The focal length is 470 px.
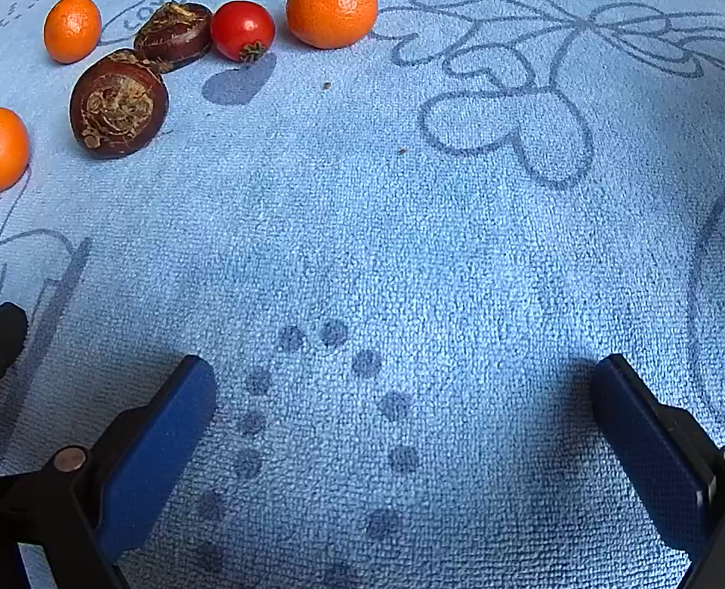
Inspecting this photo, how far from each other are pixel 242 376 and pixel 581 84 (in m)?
0.16

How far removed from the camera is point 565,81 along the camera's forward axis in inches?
6.07

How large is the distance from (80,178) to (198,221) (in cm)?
6.9

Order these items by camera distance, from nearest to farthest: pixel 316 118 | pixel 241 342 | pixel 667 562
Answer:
1. pixel 667 562
2. pixel 241 342
3. pixel 316 118

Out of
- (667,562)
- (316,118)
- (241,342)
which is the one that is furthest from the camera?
(316,118)

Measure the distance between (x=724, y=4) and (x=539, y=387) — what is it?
27.7 centimetres

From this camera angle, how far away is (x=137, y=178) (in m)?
0.15

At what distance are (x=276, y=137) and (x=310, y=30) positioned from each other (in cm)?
5.4

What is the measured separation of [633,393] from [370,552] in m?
0.07

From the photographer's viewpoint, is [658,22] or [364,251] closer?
[364,251]

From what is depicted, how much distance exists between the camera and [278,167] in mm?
149

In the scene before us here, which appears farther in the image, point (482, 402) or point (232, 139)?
point (232, 139)

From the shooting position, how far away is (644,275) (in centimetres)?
11.6

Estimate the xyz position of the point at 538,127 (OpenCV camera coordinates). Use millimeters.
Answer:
(61, -57, 145)

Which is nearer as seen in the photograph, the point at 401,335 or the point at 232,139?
the point at 401,335

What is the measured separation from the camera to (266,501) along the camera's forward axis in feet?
0.33

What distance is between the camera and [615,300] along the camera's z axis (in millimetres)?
114

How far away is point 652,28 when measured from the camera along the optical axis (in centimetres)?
16.9

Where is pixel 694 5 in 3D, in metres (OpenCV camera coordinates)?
(0.193, -0.162, 0.178)

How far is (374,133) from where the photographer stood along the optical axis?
15.1 centimetres

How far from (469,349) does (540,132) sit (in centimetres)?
8.2

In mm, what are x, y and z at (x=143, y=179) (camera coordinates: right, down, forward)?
(-82, -40, 154)

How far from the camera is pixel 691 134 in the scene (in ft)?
0.45
